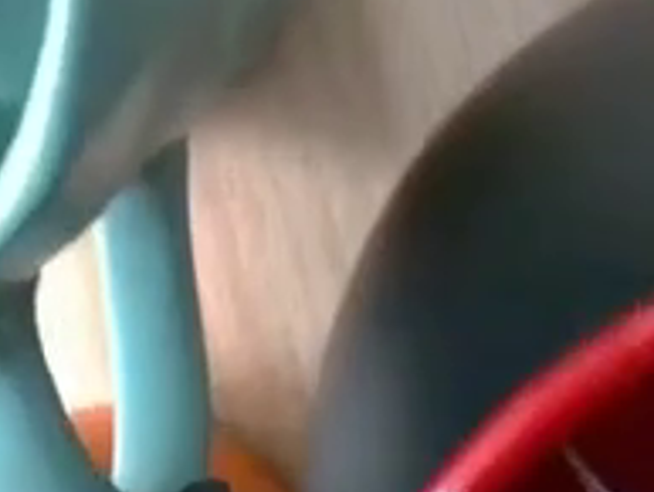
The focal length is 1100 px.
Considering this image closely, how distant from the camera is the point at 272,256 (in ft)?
0.550

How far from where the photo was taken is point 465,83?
6.14 inches

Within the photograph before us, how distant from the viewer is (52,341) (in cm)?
18.0

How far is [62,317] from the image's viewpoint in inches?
7.04

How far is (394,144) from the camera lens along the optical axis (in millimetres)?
160

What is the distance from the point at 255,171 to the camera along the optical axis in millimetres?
165

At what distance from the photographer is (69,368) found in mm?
180

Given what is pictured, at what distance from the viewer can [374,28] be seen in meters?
0.157

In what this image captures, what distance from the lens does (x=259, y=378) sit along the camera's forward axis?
0.173 metres
